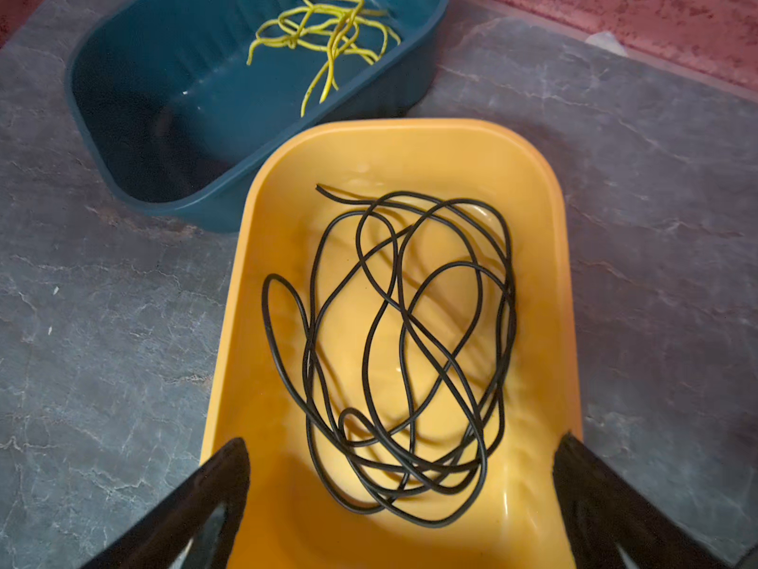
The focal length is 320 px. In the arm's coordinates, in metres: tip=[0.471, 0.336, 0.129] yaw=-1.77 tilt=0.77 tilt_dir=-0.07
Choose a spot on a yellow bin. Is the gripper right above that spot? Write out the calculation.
Yellow bin: pixel (447, 159)
Going straight down, the gripper lands at: (415, 418)
Offset right in the picture ~ 0.026 m
Offset up in the picture ~ 0.141 m
Picture right, in the arm's axes = (cos(yaw), sin(yaw)) = (cos(-1.77), sin(-1.77)) = (-0.198, -0.980)
Picture up, in the arm's axes = (-sin(yaw), cos(yaw)) = (0.980, -0.198)
Move = offset right * picture right + offset up * picture up = 0.026 * (-0.198, -0.980) + 0.141 * (0.980, -0.198) = (0.133, -0.053) m
Target = tip + move = (0.471, 0.336) + (0.133, -0.053) = (0.604, 0.283) m
Distance to move = sqrt(0.133**2 + (-0.053)**2) = 0.143 m
Lined up (within 0.02 m)? 0.143 >= 0.02, so no
